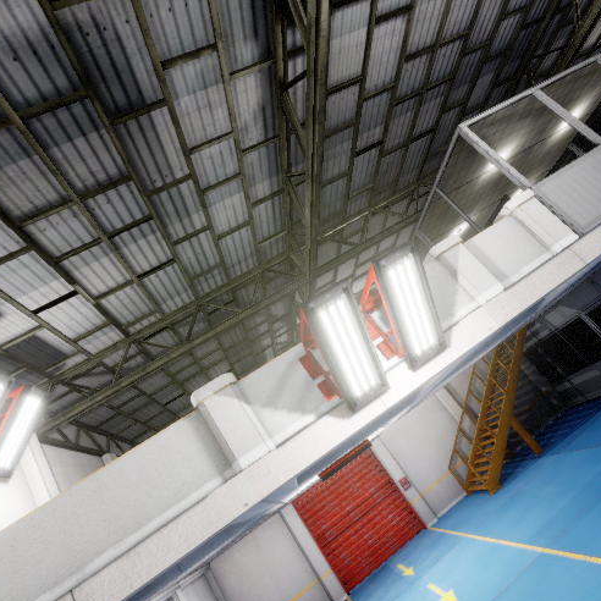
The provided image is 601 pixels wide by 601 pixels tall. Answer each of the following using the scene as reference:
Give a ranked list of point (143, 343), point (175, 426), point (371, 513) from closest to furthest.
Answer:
point (175, 426) < point (143, 343) < point (371, 513)

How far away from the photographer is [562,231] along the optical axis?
20.3 feet

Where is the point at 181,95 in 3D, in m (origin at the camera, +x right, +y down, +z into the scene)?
(-1.76, -3.03, 6.24)

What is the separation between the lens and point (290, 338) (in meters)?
16.7

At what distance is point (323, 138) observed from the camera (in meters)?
8.55

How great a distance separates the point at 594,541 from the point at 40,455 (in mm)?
10936

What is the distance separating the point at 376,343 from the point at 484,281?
194 centimetres

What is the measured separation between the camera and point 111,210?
7.04 meters

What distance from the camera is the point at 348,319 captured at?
4.52 meters

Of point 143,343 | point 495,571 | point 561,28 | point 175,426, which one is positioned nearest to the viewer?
point 175,426

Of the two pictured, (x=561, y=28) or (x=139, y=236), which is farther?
(x=561, y=28)

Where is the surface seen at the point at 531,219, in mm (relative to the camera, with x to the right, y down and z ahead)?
(3786, -1305, 6304)

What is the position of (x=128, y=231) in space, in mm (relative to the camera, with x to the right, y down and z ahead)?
(-3163, -1243, 7581)

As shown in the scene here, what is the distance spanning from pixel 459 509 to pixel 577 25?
14.8m

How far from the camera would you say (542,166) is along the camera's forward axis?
11859 millimetres

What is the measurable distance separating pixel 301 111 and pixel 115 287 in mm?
5156

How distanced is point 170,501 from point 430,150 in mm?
11095

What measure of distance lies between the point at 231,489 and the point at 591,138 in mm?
8633

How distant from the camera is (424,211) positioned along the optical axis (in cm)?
941

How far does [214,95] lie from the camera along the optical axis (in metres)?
6.54

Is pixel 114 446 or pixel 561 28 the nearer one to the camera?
pixel 561 28

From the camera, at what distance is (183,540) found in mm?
4222

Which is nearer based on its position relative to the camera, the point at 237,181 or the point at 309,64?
the point at 309,64
